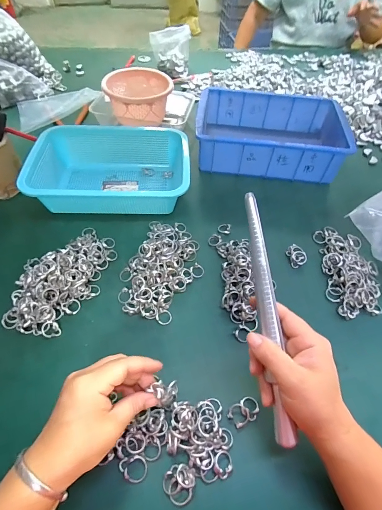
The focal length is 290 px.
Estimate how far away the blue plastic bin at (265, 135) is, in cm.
62.7
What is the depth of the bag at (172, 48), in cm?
82.9
